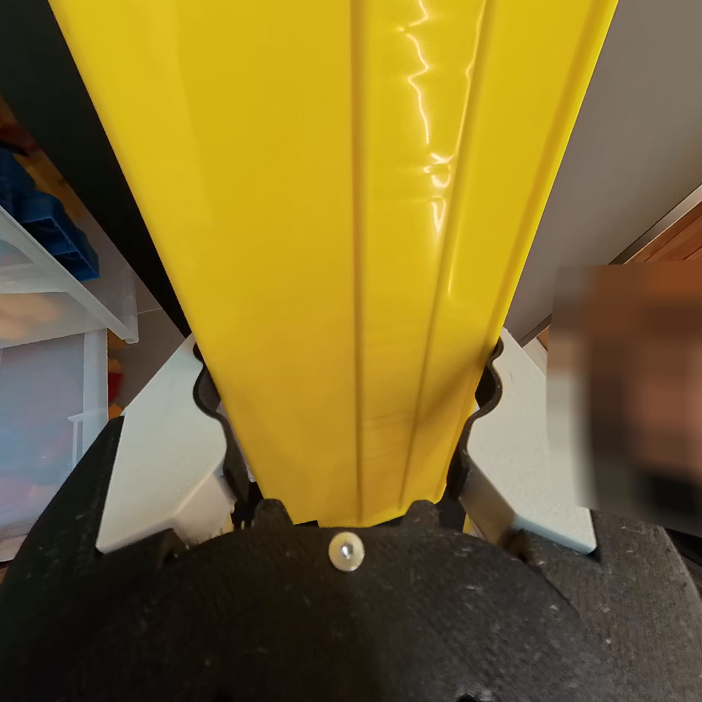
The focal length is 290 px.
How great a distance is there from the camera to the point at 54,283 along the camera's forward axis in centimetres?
22.6

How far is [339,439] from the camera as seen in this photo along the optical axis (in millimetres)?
128

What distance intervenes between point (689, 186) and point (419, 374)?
559 mm

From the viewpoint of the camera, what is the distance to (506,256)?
93 mm

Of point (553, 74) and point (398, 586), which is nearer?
point (398, 586)

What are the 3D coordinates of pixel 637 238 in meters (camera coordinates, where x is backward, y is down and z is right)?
(-0.466, -0.178, 0.454)

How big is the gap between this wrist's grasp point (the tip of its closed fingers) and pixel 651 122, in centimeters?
49.7

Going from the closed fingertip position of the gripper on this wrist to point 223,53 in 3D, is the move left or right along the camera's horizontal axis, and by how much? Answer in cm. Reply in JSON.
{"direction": "left", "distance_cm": 2.3}

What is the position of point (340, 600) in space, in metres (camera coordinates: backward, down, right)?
(-0.045, 0.038, -0.002)

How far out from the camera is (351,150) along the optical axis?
68 mm

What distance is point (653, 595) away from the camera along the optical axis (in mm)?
49

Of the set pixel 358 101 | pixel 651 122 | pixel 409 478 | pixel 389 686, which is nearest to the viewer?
pixel 389 686

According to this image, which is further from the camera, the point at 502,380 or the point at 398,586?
the point at 502,380

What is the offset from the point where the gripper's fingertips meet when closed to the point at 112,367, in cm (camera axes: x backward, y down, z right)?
(-45.8, 4.8, -49.5)

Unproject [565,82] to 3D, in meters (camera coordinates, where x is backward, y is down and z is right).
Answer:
(-0.069, -0.063, 0.051)

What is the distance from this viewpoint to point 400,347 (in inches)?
4.15

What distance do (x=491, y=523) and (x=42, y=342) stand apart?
0.412m

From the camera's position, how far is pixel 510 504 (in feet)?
0.199

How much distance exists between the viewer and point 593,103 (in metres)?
0.359

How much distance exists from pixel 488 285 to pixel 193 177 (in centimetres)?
8.8

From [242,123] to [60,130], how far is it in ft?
0.536

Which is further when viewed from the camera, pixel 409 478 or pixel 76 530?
pixel 409 478

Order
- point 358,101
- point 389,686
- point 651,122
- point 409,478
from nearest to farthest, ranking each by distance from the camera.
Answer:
1. point 389,686
2. point 358,101
3. point 409,478
4. point 651,122

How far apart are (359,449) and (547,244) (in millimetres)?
595

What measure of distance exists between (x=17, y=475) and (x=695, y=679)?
0.418 meters

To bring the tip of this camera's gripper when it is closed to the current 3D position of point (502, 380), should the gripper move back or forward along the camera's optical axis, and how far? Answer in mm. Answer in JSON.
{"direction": "back", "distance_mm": 58}

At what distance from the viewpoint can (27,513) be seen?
0.860 ft
